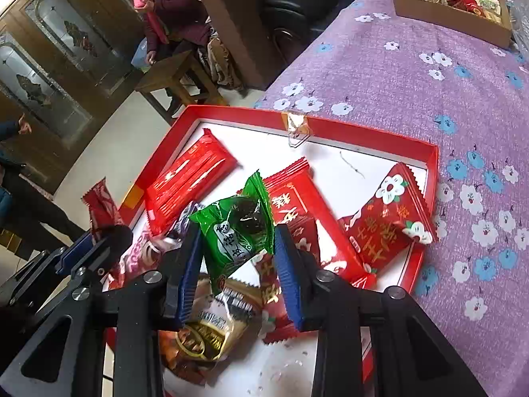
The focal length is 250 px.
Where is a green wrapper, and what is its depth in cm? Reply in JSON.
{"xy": [237, 225], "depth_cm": 11.8}
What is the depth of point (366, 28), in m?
0.269
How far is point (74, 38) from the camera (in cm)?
199.8
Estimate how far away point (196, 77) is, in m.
1.429
